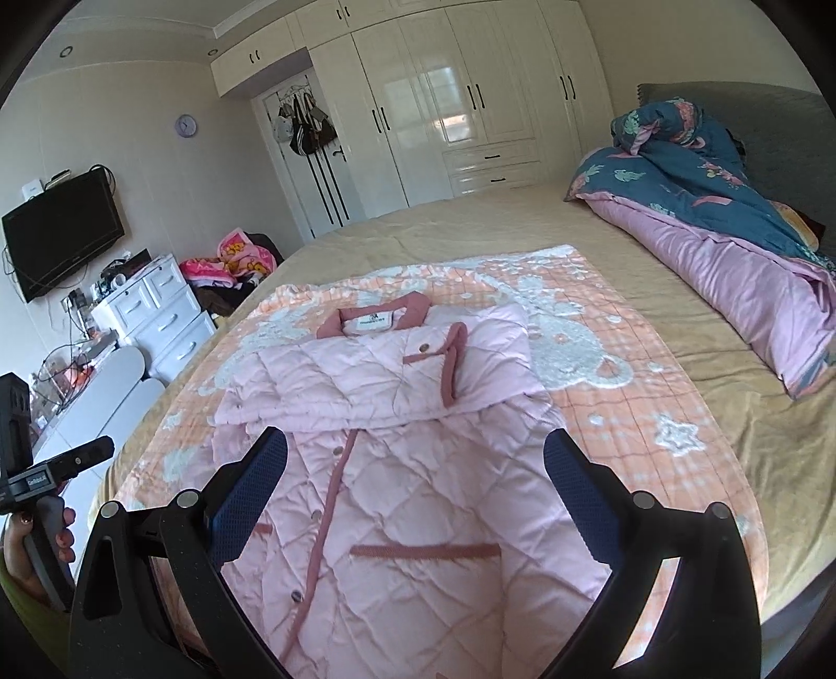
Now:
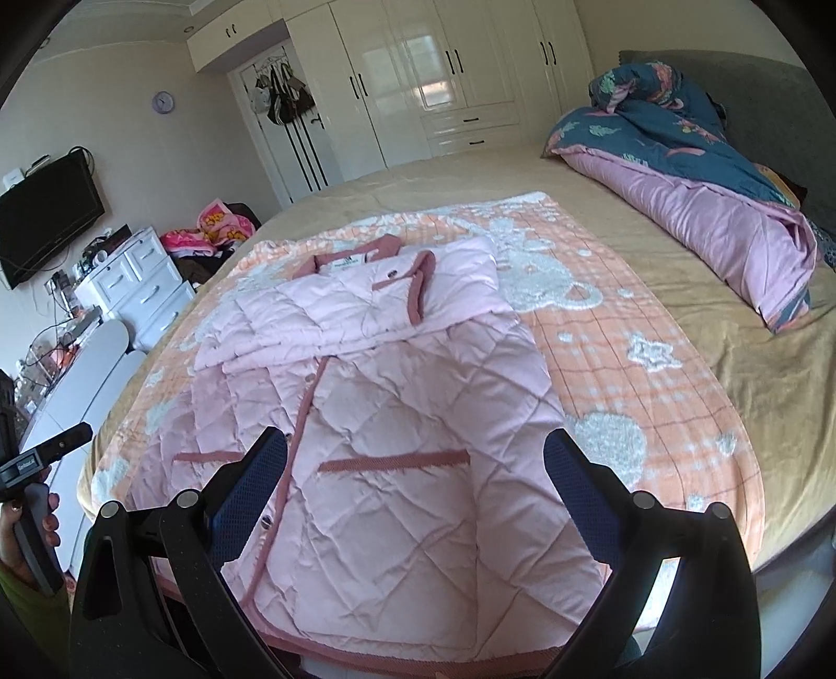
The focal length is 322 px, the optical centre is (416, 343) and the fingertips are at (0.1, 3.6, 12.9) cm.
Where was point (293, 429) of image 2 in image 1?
[323, 507]
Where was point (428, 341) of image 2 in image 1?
[460, 423]
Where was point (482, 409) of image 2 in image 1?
[515, 506]
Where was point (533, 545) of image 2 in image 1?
[555, 634]
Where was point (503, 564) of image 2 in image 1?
[526, 648]
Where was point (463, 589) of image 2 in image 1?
[489, 669]
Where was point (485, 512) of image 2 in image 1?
[512, 603]
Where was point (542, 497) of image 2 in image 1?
[567, 590]
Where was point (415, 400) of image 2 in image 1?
[447, 489]
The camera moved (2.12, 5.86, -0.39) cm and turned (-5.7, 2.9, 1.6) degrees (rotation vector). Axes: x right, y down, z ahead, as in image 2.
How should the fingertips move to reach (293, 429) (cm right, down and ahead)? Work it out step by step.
Match in image 1: (323, 507)
Lens distortion: too large to triangulate
Depth by eye ≈ 33.1 cm
Right of the camera ≈ -13.6 cm
Down from the camera ≈ 9.6 cm
From the fingertips = (right, down, depth) - fingertips = (-13.6, 9.6, 33.1) - (0.1, 3.6, 12.9) = (-13.7, 6.0, 20.2) cm
Is that point where the fingertips would close? no
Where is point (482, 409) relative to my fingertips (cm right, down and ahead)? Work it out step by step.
Match in image 1: (515, 506)
Lens distortion: too large to triangulate
Depth by eye ≈ 27.1 cm
Right of the camera ≈ 5.7 cm
Down from the camera ≈ 5.8 cm
From the fingertips = (right, down, depth) - fingertips = (5.7, 5.8, 27.1) - (0.1, 3.6, 12.9) = (5.6, 2.2, 14.2) cm
Is that point where the fingertips would close? no
